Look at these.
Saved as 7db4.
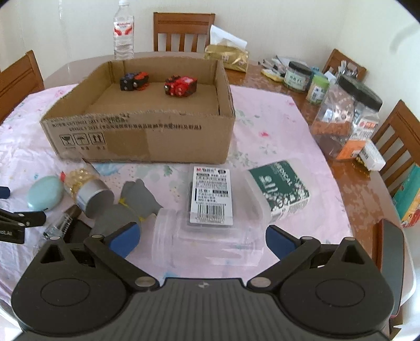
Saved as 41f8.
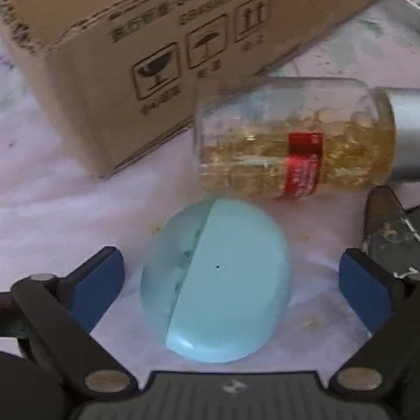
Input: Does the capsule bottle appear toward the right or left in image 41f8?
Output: Right.
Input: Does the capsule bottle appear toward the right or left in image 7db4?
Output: Left.
